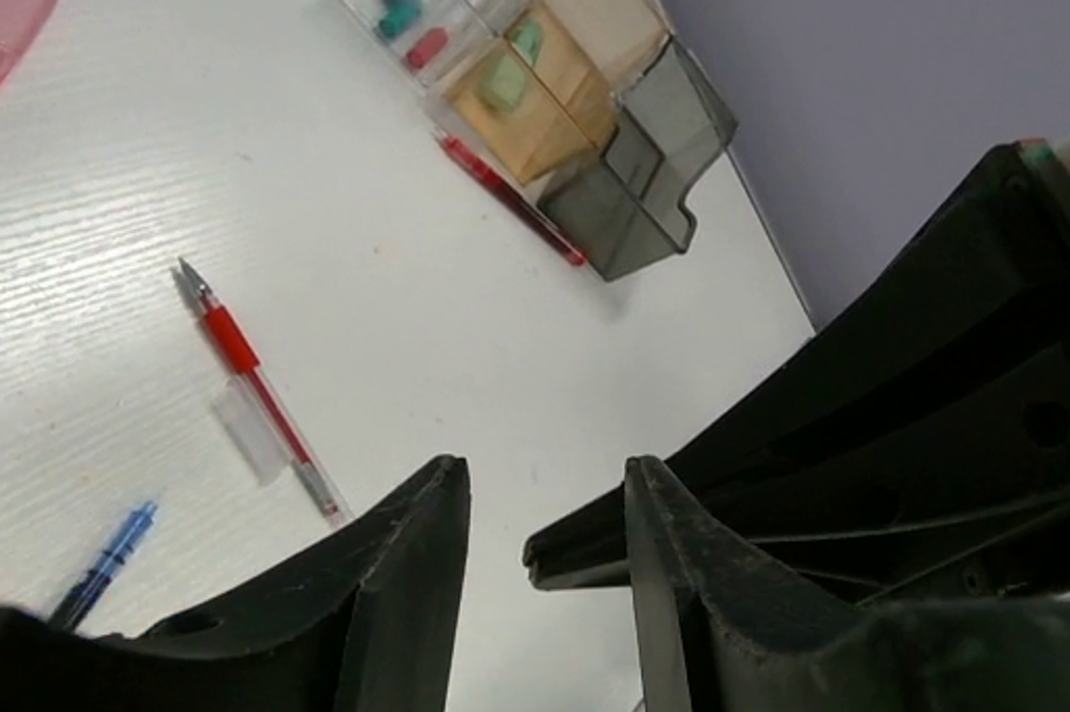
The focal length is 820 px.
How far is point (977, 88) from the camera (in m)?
0.63
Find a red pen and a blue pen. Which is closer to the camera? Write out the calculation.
Red pen: pixel (452, 144), depth: about 46.6 cm
Blue pen: pixel (86, 592), depth: about 28.2 cm
Depths: 28.2 < 46.6
Answer: blue pen
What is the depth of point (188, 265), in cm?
33.6
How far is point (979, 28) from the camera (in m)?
0.61
